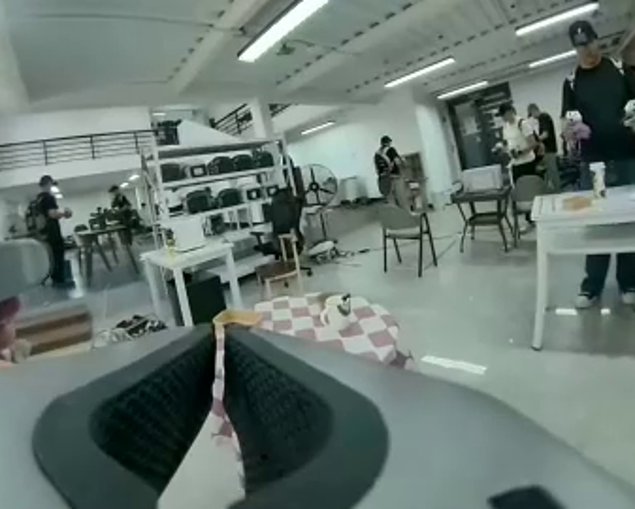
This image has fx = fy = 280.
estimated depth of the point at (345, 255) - 4.34 m
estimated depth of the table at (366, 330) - 0.92 m
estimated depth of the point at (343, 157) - 5.67 m
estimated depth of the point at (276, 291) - 3.35 m
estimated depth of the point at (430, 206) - 6.13 m
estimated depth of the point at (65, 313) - 2.42 m
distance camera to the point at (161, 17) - 1.61 m
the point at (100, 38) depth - 1.53 m
